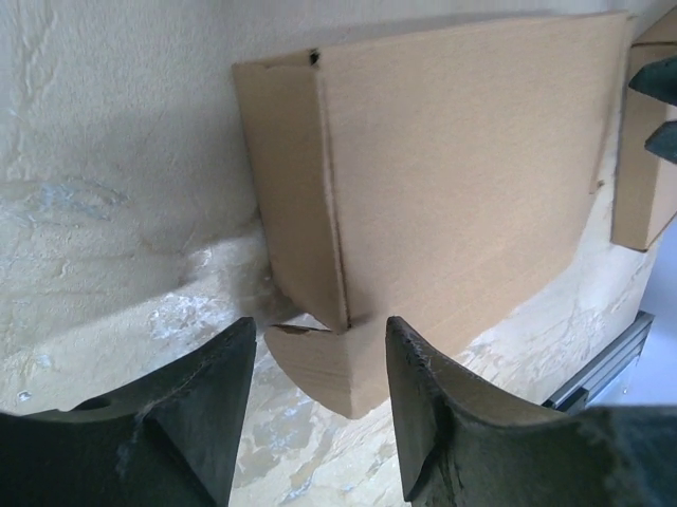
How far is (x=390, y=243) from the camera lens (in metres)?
0.146

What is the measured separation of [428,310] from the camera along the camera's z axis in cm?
17.5

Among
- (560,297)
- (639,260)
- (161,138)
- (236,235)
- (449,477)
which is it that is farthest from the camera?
(639,260)

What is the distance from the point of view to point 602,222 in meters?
0.394

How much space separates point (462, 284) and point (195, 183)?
119mm

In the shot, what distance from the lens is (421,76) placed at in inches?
5.06

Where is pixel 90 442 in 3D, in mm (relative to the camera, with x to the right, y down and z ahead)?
(-31, 23, 50)

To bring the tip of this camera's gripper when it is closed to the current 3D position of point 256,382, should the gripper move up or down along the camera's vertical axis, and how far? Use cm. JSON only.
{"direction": "down", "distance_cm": 3.7}

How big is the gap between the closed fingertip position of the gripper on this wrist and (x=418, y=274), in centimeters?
4.4

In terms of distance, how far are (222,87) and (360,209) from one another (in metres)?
0.066

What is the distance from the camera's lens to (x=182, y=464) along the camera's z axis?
0.259 feet

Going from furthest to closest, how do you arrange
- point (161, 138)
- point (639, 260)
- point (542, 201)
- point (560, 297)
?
point (639, 260) → point (560, 297) → point (542, 201) → point (161, 138)

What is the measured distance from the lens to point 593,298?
457 mm

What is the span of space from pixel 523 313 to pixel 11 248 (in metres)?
0.351

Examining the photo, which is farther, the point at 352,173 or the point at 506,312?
the point at 506,312

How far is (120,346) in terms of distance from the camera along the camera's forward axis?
0.506ft

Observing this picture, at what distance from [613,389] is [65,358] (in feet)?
2.400

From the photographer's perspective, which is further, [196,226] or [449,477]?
[196,226]

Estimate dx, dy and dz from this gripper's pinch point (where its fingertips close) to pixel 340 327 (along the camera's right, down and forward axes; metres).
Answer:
(0.007, 0.001, 0.000)

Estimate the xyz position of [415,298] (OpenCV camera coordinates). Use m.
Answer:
(0.029, 0.017, 0.166)

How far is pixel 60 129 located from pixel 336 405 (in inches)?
5.46

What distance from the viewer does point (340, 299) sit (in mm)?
142

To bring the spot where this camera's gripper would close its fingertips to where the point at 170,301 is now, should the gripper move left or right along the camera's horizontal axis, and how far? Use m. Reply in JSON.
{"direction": "left", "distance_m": 0.059}

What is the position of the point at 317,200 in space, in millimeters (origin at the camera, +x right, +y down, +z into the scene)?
(-8, -18, 128)

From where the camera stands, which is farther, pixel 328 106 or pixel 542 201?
pixel 542 201

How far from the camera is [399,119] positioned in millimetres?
129

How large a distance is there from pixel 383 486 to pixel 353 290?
0.242 meters
